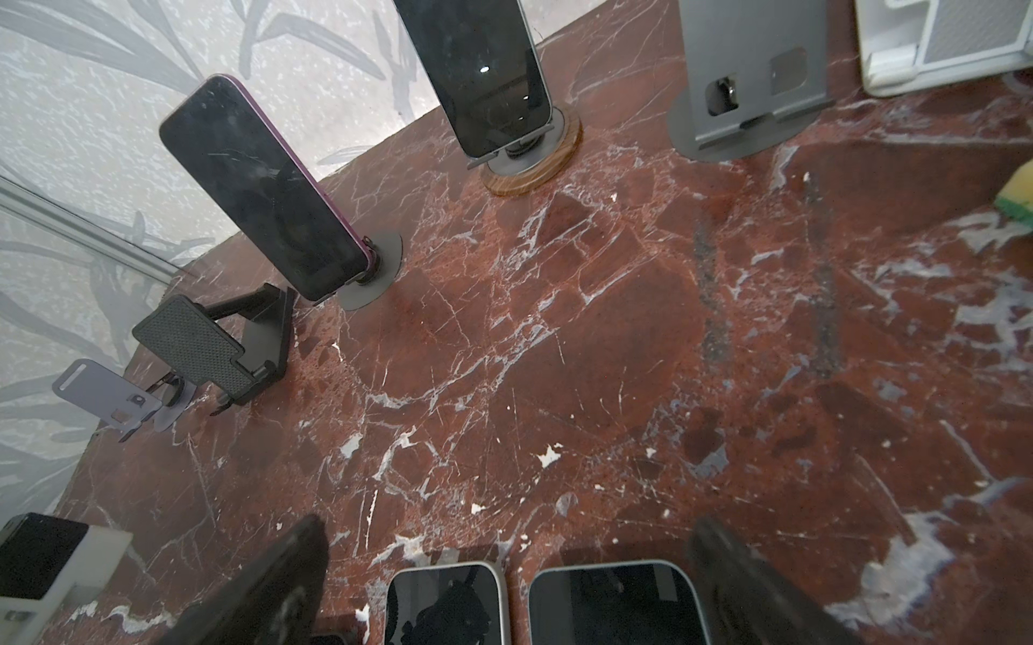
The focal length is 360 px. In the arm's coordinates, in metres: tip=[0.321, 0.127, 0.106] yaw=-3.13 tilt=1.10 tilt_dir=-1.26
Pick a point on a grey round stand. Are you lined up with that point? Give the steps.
Grey round stand: at (389, 251)
Spot straight below the gripper: (605, 546)
Gap right in the image ≈ -0.171 m
Gap up in the image ≈ 0.238 m
Image right, in the arm's axes = (cos(yaw), sin(yaw)) = (cos(-3.13), sin(-3.13)) = (-1.000, -0.012)
Image up, in the arm's axes = (-sin(yaw), cos(yaw)) = (0.012, -1.000)
Move = gap right × image right + gap up × image up = -0.171 × (-1.000, -0.012) + 0.238 × (0.012, -1.000) = (0.174, -0.236) m
Target = tip + move = (0.321, 0.127) + (0.174, -0.236) = (0.495, -0.109) m
Length of the move = √(0.174² + (-0.236)²) = 0.293 m
Lined up (within 0.02 m)? 0.293 ≥ 0.02, so no
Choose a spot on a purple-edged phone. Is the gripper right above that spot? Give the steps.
Purple-edged phone: at (220, 137)
Spot straight below the gripper: (605, 546)
Gap right in the image ≈ -0.185 m
Gap up in the image ≈ 0.228 m
Image right, in the arm's axes = (cos(yaw), sin(yaw)) = (cos(-3.13), sin(-3.13)) = (-1.000, -0.012)
Image up, in the arm's axes = (-sin(yaw), cos(yaw)) = (0.012, -1.000)
Move = gap right × image right + gap up × image up = -0.185 × (-1.000, -0.012) + 0.228 × (0.012, -1.000) = (0.188, -0.226) m
Target = tip + move = (0.321, 0.127) + (0.188, -0.226) = (0.509, -0.099) m
Length of the move = √(0.188² + (-0.226)²) = 0.294 m
Lined up (within 0.02 m)? 0.294 ≥ 0.02, so no
